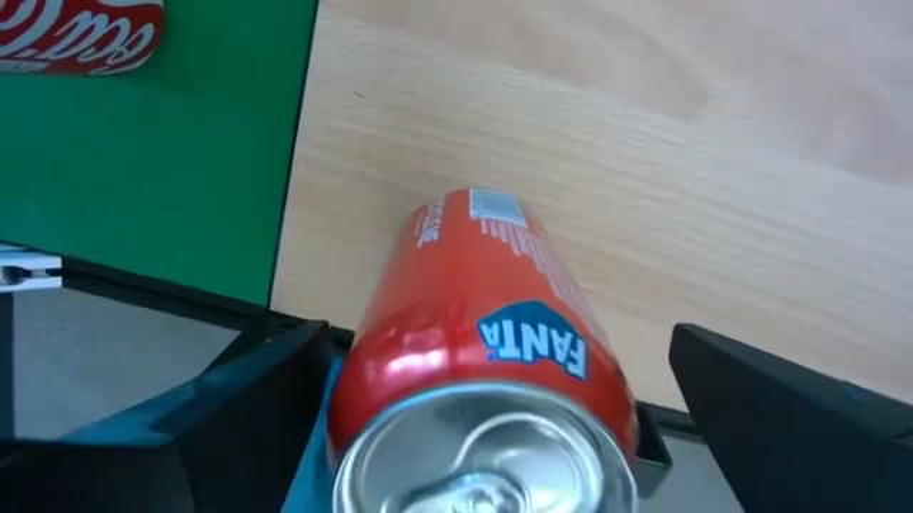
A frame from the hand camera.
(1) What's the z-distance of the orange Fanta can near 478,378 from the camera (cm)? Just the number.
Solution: 8.3
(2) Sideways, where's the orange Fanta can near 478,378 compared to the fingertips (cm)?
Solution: left by 0.7
